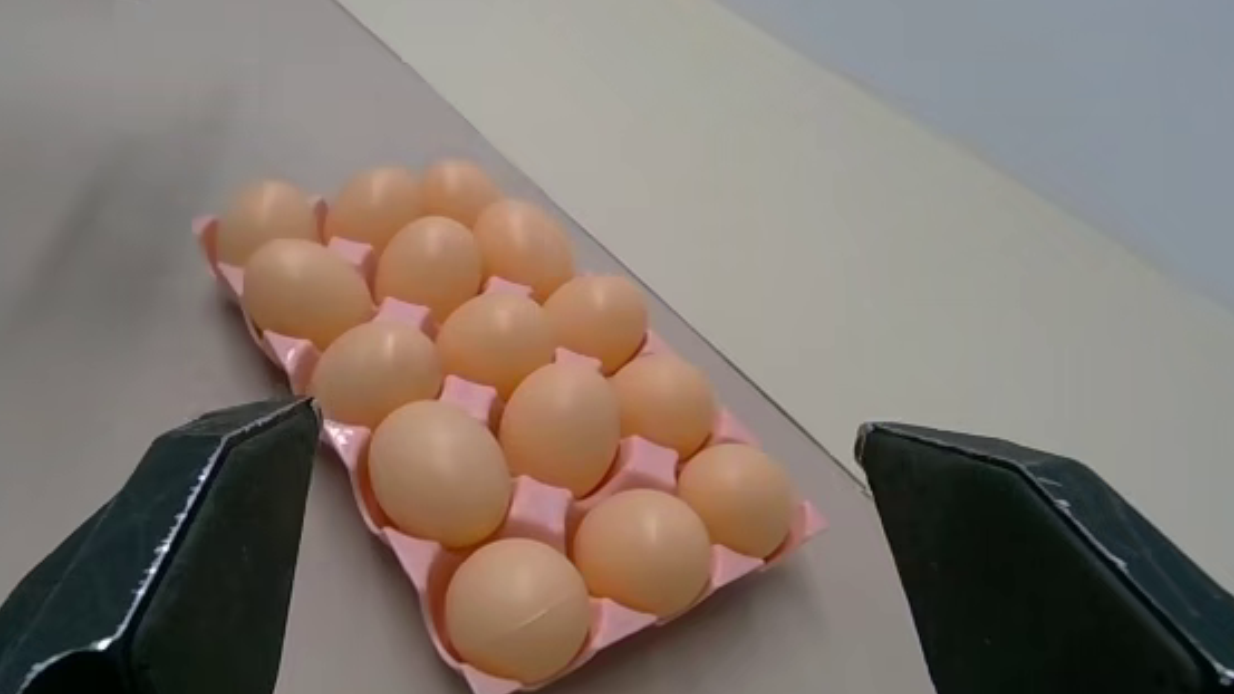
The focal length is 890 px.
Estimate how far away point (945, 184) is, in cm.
61.8
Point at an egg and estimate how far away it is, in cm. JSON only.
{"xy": [516, 601], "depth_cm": 23.2}
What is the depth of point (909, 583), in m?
0.09
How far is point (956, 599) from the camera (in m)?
0.08
